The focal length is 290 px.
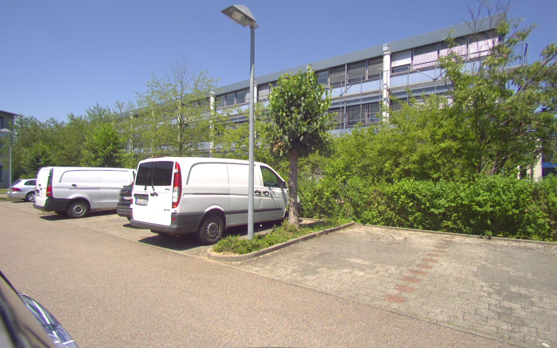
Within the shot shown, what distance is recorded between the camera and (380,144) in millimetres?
9559

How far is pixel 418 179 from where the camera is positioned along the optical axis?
8.44 metres

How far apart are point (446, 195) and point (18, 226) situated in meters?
12.7

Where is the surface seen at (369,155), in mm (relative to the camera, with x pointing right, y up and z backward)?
(3385, 592, -10262)

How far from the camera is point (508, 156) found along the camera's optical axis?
345 inches

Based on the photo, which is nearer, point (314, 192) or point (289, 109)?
point (289, 109)

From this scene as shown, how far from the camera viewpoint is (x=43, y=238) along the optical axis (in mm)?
7207

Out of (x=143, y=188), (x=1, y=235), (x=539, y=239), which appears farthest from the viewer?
(x=1, y=235)

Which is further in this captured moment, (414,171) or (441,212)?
(414,171)

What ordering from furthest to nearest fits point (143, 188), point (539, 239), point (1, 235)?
point (1, 235)
point (539, 239)
point (143, 188)

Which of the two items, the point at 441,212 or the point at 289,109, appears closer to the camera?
the point at 289,109

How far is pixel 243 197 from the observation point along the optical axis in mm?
7027

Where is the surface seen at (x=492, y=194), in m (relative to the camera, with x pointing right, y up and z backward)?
(5.07, -0.48, -6.72)

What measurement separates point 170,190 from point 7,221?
28.6ft

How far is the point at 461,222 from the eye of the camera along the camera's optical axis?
7274 mm

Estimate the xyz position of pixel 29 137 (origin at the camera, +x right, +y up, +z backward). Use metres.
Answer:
(-26.84, 3.83, -31.79)

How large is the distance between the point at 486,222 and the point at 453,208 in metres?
0.75

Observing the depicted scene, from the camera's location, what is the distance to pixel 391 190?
325 inches

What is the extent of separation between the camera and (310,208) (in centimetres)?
975

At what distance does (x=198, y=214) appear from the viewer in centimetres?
595

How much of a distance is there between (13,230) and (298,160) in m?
8.39

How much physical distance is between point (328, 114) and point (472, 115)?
531 centimetres

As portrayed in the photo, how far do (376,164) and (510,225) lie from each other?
3854 mm
